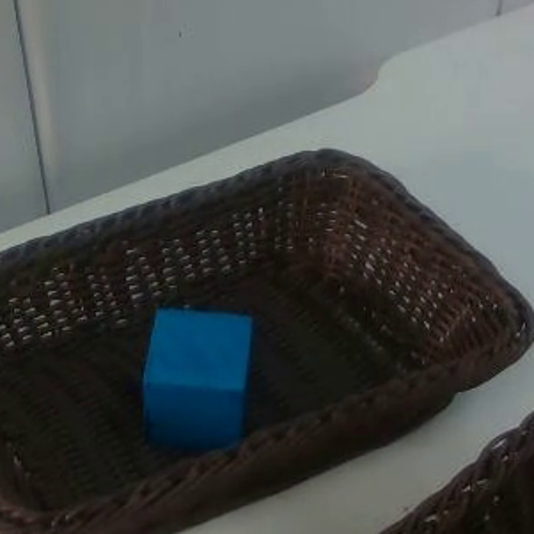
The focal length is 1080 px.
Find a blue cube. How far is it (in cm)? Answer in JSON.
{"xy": [196, 380], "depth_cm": 51.9}
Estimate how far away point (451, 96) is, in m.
0.794
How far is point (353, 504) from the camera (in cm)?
54.5
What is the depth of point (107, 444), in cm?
56.2
